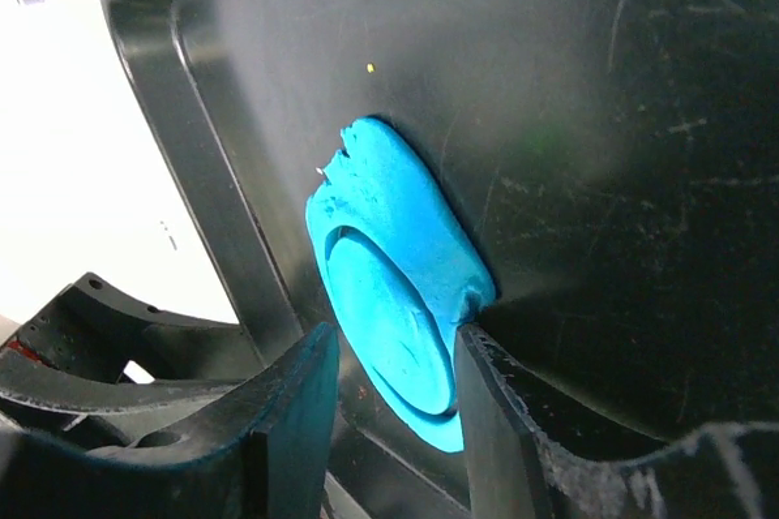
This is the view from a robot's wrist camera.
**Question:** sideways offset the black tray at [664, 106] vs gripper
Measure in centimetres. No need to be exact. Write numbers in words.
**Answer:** Right by four centimetres.

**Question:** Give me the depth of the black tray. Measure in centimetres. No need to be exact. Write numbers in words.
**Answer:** Eight centimetres.

